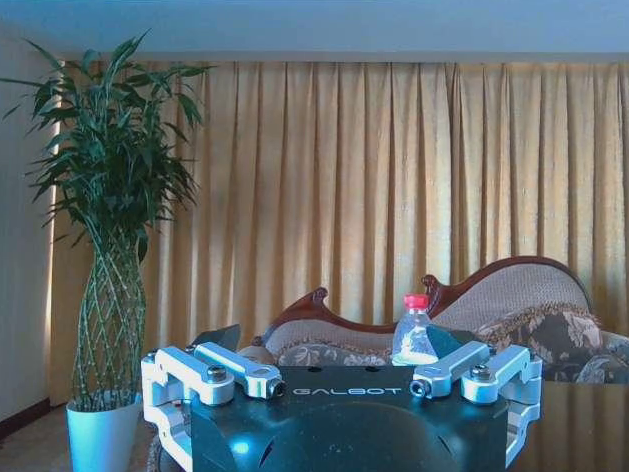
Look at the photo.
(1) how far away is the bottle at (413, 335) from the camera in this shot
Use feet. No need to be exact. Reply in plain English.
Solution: From the look of it, the bottle at (413, 335) is 2 ft from the camera.
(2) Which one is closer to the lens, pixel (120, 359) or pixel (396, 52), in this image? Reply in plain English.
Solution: Of the two, pixel (120, 359) and pixel (396, 52), the one nearest the camera is pixel (120, 359).
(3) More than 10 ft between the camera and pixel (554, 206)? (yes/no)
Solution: no
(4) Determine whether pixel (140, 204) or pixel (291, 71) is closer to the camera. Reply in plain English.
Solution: Out of pixel (140, 204) and pixel (291, 71), closest to the camera is pixel (140, 204).
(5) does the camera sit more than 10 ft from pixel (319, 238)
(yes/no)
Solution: no
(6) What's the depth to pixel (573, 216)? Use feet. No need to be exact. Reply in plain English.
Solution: From the lens, pixel (573, 216) is about 8 ft away.
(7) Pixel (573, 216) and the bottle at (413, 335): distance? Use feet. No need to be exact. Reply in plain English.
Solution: The Euclidean distance from pixel (573, 216) to the bottle at (413, 335) measures 8 ft.
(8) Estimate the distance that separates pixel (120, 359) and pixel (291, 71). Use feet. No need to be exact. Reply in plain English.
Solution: Between pixel (120, 359) and pixel (291, 71), the distance is 7 ft.
